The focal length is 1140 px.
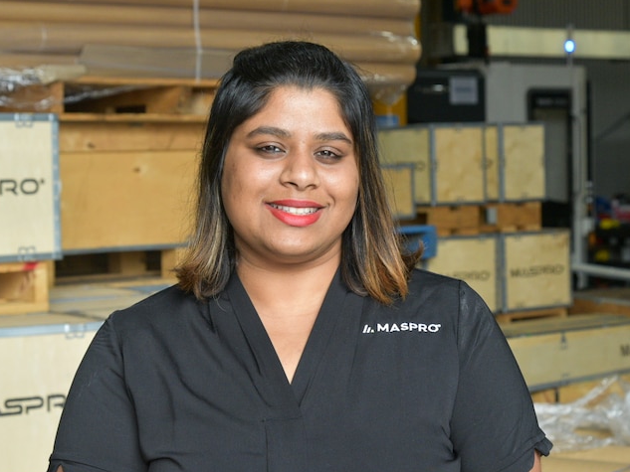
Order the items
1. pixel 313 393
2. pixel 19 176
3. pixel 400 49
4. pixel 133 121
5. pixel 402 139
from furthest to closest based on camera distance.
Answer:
pixel 402 139, pixel 400 49, pixel 133 121, pixel 19 176, pixel 313 393

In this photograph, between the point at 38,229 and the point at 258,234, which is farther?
the point at 38,229

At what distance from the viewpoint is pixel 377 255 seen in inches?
75.4

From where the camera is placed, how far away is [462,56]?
11.7 meters

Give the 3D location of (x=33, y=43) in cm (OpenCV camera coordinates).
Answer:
(-109, -75, 441)

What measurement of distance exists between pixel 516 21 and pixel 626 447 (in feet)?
45.1

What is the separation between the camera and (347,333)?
72.3 inches

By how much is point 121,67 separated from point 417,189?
9.35ft

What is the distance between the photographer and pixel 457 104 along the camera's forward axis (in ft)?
34.1

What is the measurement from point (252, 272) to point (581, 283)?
9.70 meters

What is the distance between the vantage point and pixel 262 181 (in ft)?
5.91

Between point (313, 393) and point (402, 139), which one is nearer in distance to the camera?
point (313, 393)

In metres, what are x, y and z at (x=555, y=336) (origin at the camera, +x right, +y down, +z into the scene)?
(1.02, 0.43, 4.84)

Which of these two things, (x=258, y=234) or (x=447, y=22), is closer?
(x=258, y=234)

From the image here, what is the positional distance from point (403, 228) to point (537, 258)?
1241 millimetres

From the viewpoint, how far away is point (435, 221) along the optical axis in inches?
277

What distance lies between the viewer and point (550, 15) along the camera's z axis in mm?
17213

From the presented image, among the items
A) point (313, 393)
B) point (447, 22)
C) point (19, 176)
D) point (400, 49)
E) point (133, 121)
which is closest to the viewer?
point (313, 393)

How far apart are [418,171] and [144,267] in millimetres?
2486

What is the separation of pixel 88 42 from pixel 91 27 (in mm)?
75

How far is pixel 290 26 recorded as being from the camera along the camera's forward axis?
5091mm

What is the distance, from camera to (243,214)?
183cm

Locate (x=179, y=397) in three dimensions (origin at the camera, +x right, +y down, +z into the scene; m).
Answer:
(-0.21, 0.25, 1.78)
